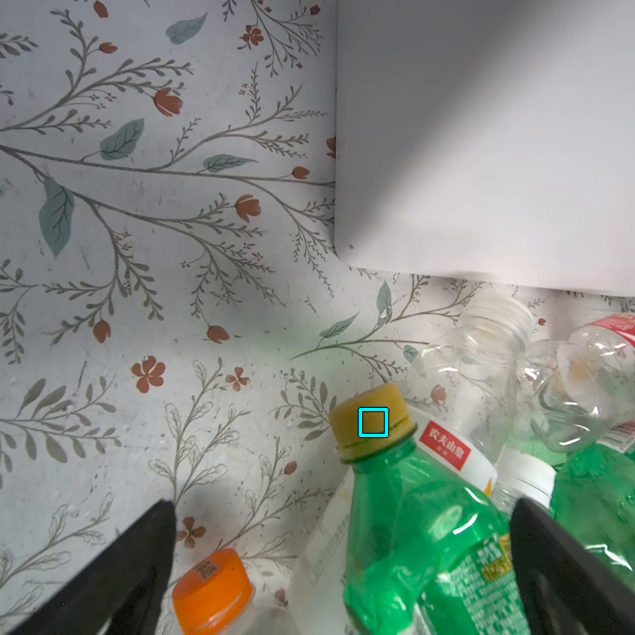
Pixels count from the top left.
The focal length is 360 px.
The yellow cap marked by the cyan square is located 3.9 cm from the end effector's fingertips.
